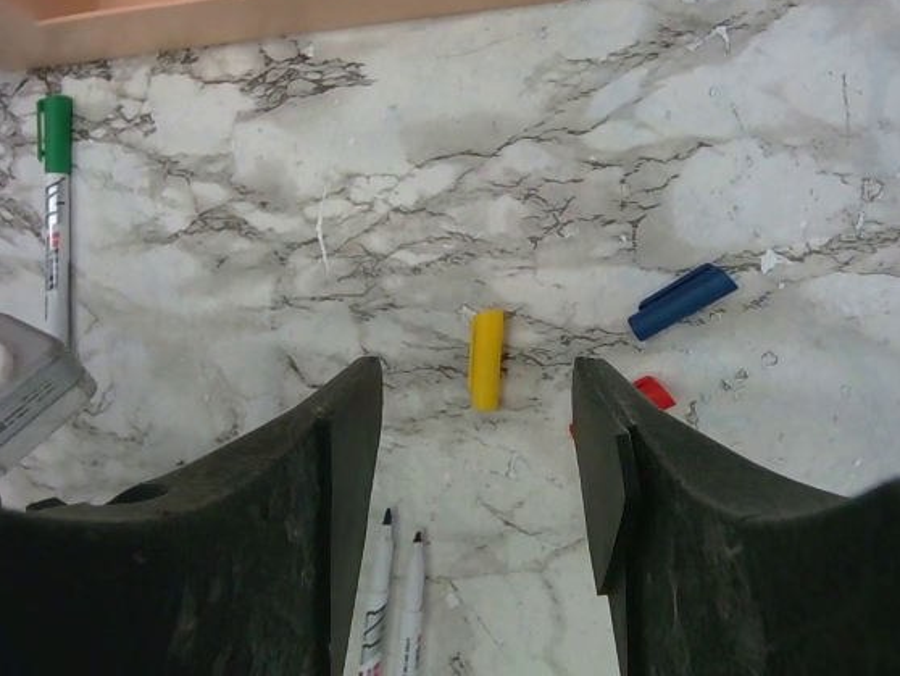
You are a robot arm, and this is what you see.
Is it true that the blue cap near (705, 284) is anywhere but the left half of the image?
Yes
Going from the bottom of the image toward the top, which do you get to later: the green cap near (57, 107) or the blue cap near (705, 284)?
The green cap
Pulling the blue cap near (705, 284) toward the side edge of the photo it's closest to: right or left?
Right
Counting pixel columns from the left edge, does the green cap near (57, 107) come before the middle column?
Yes
Camera's view: is rightward or leftward the way to push the yellow cap near (487, 328) so it ends up touching the green cap near (57, 107)?
Leftward
Cropping away the lower part of the picture bit by bit, which of the yellow cap near (487, 328) or the green cap near (57, 107) is the last to remain?
The green cap
